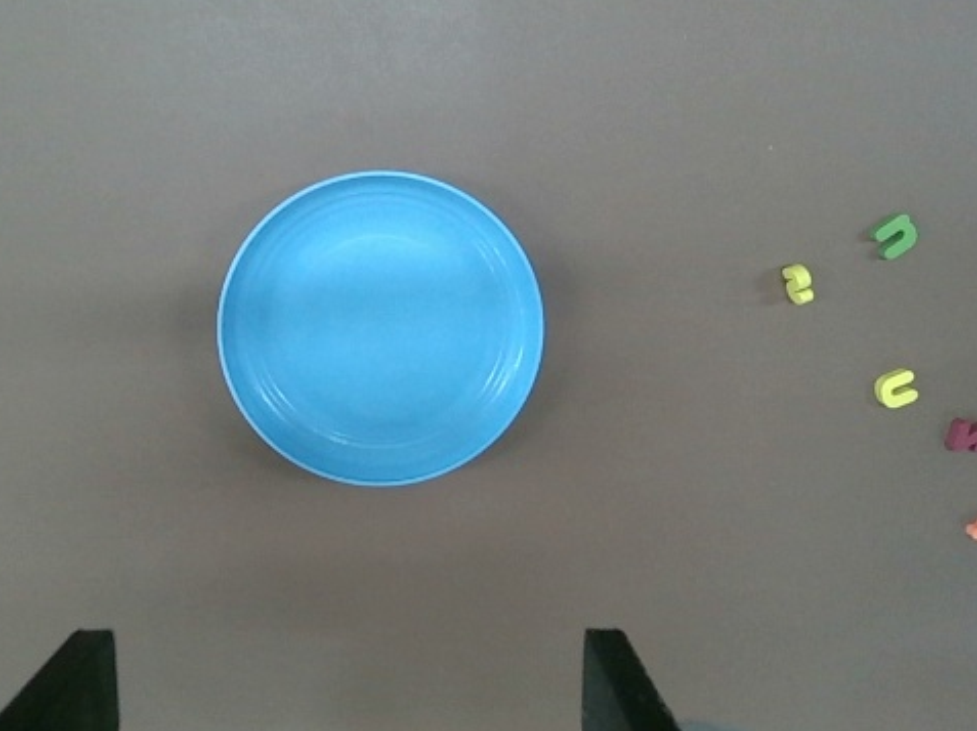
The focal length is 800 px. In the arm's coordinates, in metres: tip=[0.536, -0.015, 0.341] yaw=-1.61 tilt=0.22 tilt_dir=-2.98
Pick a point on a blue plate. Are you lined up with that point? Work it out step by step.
Blue plate: at (379, 312)
Going straight down, the gripper lands at: (359, 285)
Offset right in the picture: about 0.013 m
Offset up in the picture: about -0.017 m
Picture right, in the arm's axes = (cos(yaw), sin(yaw)) = (cos(-1.61), sin(-1.61)) = (-0.039, -0.999)
Picture up, in the arm's axes = (-sin(yaw), cos(yaw)) = (0.999, -0.039)
Move = offset right * picture right + offset up * picture up = 0.013 * (-0.039, -0.999) + (-0.017) * (0.999, -0.039) = (-0.017, -0.012) m
New position = tip + move = (0.536, -0.015) + (-0.017, -0.012) = (0.519, -0.027) m
Length of the move = sqrt((-0.017)^2 + (-0.012)^2) = 0.021 m
Lined up (within 0.02 m)? 0.021 >= 0.02, so no
